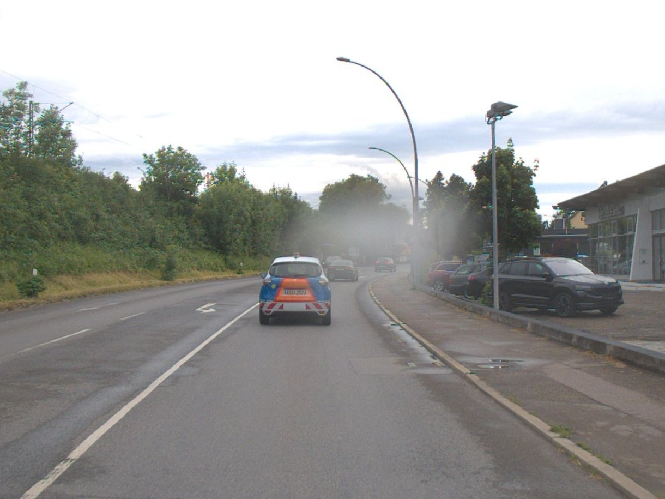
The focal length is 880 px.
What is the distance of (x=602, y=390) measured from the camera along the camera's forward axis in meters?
9.71

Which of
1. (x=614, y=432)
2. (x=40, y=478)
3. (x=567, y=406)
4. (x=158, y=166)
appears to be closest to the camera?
(x=40, y=478)

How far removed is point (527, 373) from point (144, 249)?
39.8 metres

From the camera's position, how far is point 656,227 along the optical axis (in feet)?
150

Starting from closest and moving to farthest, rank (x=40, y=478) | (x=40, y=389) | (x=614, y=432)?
(x=40, y=478), (x=614, y=432), (x=40, y=389)

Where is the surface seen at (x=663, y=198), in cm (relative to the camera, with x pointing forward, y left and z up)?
(4380, -1629, 239)

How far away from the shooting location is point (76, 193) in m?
43.4

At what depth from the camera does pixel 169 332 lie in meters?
17.3

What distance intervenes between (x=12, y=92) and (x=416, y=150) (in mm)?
18209

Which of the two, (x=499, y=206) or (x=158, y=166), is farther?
(x=158, y=166)

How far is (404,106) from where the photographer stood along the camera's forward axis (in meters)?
39.2

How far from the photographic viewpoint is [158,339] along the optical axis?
16.0 meters

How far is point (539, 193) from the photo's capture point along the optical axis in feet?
95.1

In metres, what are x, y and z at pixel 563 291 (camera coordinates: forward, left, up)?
(24.54, -6.40, -1.11)

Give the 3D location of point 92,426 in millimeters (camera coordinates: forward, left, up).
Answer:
(7695, 2119, -1491)

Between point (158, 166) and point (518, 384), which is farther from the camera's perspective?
point (158, 166)

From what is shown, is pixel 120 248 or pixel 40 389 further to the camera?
pixel 120 248

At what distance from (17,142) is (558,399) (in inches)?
1316

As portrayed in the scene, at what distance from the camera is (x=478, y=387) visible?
34.8 feet

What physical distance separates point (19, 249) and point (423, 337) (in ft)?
70.8

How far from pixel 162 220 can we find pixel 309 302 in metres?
39.4

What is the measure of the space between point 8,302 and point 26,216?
9446 millimetres

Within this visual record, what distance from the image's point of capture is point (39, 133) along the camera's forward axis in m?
39.2
